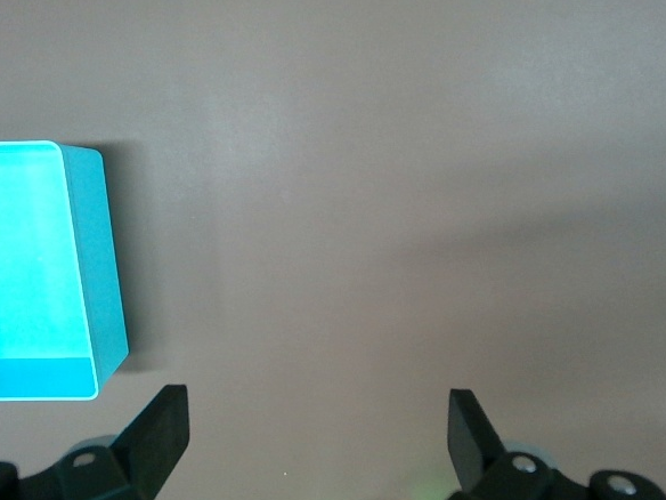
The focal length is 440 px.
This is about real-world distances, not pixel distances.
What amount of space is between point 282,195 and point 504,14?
36.5 cm

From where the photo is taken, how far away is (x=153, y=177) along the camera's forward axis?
60.4 cm

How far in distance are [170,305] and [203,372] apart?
0.113 metres

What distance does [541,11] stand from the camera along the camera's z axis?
1.767 feet

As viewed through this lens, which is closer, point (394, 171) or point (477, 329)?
point (394, 171)

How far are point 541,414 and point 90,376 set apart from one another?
65.5cm

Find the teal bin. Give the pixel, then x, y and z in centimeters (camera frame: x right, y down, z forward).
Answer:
[98,264], at (-30.4, 1.8, 58.0)

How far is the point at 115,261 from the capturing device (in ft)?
2.063

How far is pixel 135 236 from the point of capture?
62.4cm

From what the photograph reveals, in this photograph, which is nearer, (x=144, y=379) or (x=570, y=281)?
(x=570, y=281)

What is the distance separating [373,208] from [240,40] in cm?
27.5

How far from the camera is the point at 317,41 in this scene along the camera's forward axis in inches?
21.93

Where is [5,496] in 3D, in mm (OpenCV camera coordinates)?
(-72, 54, 100)

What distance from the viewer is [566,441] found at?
66.7 cm

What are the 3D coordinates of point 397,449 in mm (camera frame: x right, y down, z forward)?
(100, 308, 681)

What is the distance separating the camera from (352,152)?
1.921 ft

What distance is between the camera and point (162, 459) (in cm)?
13.4

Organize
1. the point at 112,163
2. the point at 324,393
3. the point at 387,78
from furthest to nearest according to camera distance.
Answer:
the point at 324,393 > the point at 112,163 > the point at 387,78
